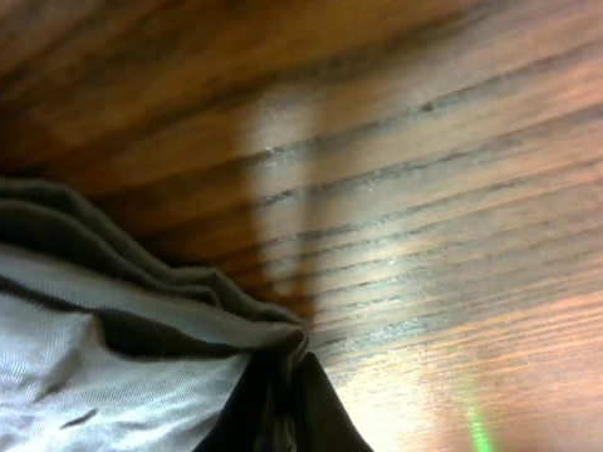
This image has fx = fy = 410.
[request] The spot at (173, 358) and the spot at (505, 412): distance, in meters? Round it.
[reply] 0.13
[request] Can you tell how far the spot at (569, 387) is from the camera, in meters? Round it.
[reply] 0.13
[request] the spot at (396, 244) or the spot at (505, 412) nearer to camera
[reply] spot at (396, 244)
